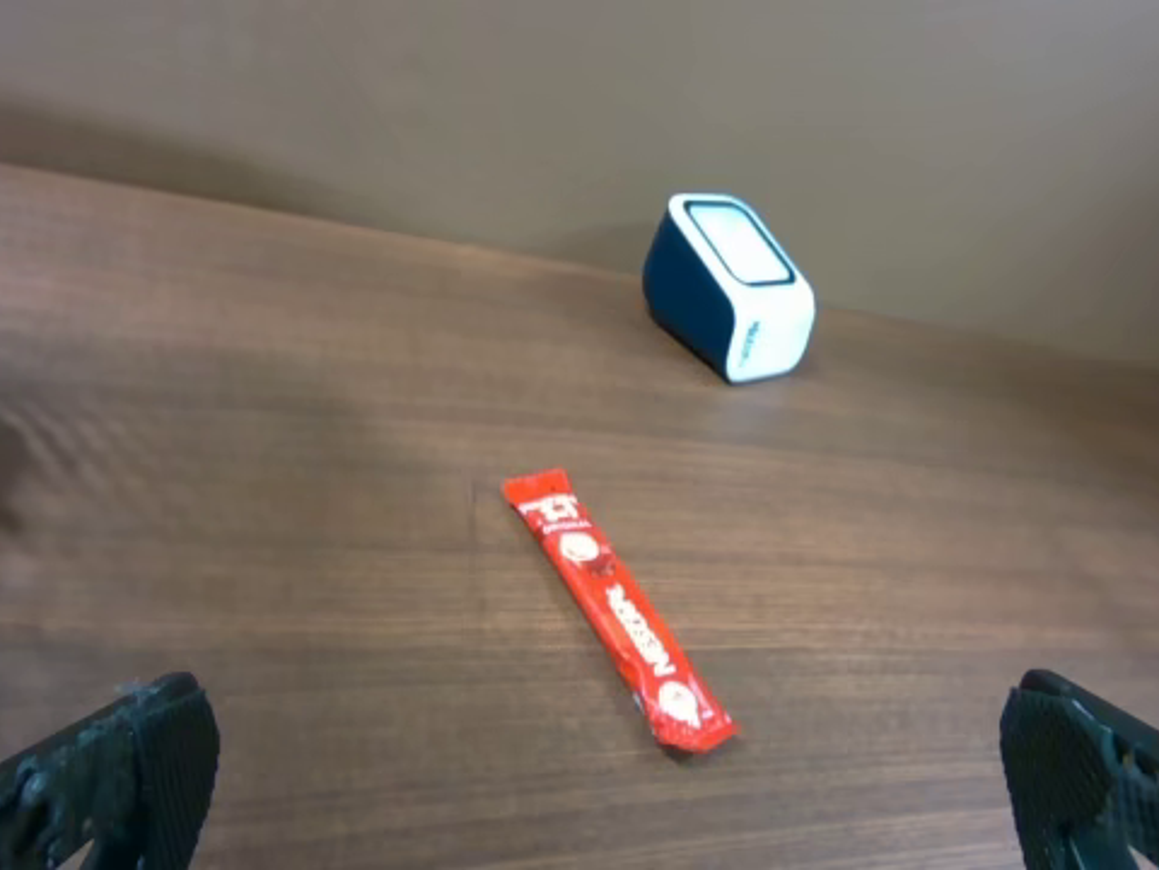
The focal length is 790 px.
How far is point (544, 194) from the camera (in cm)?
59.7
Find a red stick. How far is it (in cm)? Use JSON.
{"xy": [616, 641], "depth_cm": 31.3}
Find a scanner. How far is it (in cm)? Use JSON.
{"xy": [730, 286], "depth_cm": 51.6}
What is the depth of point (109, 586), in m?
0.276
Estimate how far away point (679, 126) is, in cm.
58.9
